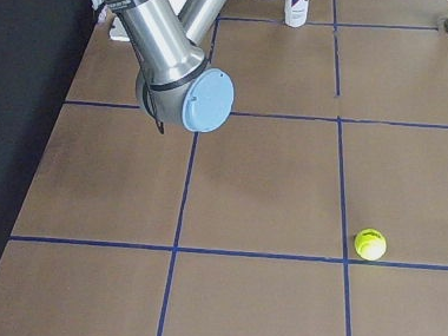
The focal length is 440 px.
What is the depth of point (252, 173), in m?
1.132
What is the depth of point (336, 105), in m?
1.266
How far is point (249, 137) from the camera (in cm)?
120.0
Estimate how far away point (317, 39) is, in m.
1.421
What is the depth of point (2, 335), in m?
0.915
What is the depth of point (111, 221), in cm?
106.1
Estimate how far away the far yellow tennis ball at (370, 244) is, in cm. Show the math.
Edges: (359, 233), (380, 255)
True size ~ 6.8 cm
Size in the image = sqrt((380 - 359)**2 + (255 - 233)**2) = 30 px
Distance = focal length * true size / size in the image = 440 * 6.8 / 30 = 99.7 cm
